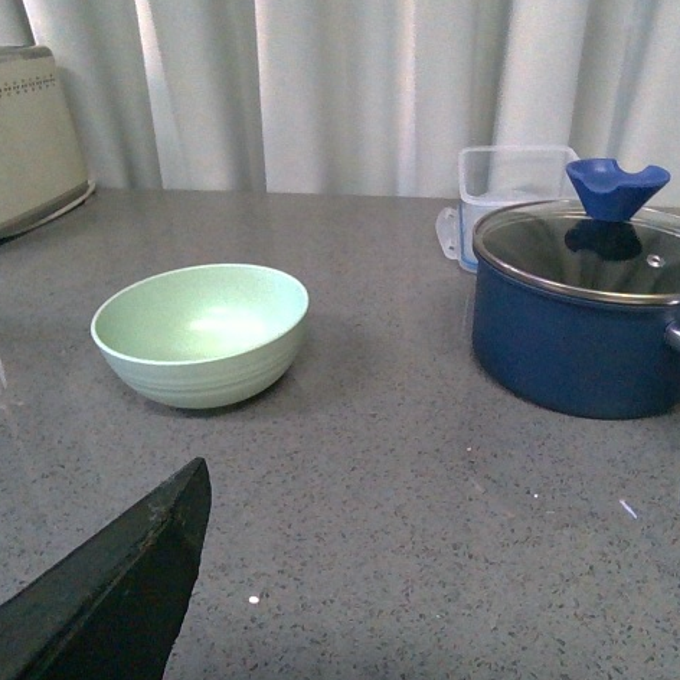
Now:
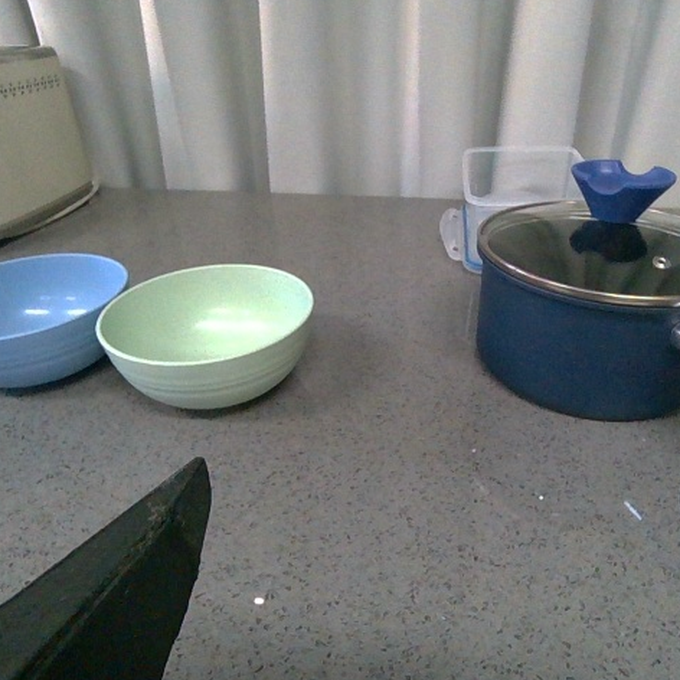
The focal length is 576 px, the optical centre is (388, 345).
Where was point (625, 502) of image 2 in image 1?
[620, 500]
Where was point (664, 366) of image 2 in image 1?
[659, 364]
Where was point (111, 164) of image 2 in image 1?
[107, 164]
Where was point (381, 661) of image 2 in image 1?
[375, 660]
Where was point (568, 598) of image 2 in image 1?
[562, 596]
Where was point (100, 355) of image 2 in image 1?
[95, 354]
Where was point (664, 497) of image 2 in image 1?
[659, 495]
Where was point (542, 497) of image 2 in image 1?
[537, 495]
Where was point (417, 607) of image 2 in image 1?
[411, 605]
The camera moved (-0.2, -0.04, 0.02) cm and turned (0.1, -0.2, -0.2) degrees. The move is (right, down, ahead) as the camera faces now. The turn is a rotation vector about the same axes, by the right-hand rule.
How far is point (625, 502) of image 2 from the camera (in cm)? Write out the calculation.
Match in image 1: (620, 500)
Lens distortion: small
Without the rotation = (620, 500) rotated by (-0.1, 0.2, 0.2) degrees = (622, 502)
Parallax in x = 622 - 625 = -3 px, too small to triangulate
Estimated depth: about 30.4 cm
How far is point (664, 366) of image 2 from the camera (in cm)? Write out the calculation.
Match in image 1: (659, 364)
Lens distortion: small
Without the rotation = (659, 364) rotated by (-0.1, 0.2, 0.2) degrees = (661, 366)
Parallax in x = 661 - 664 = -3 px, too small to triangulate
Estimated depth: about 33.4 cm
